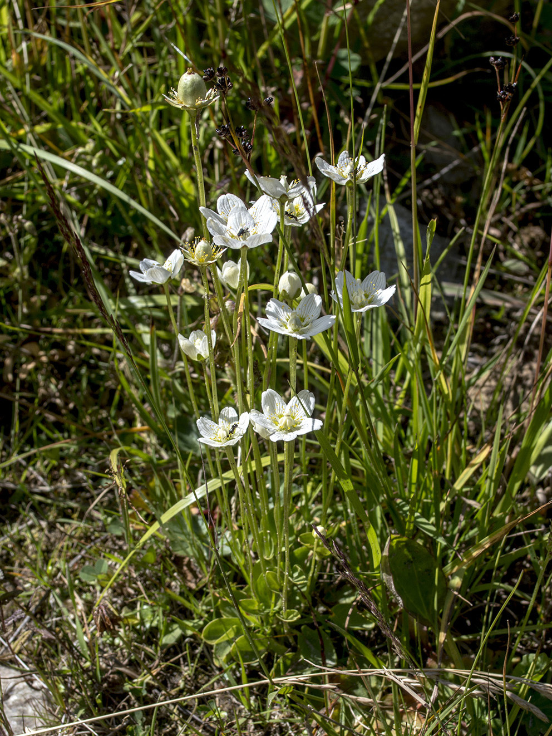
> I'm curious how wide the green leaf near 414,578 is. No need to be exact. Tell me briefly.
I'd estimate 20 millimetres.
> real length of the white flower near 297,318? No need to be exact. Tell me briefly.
around 24 millimetres
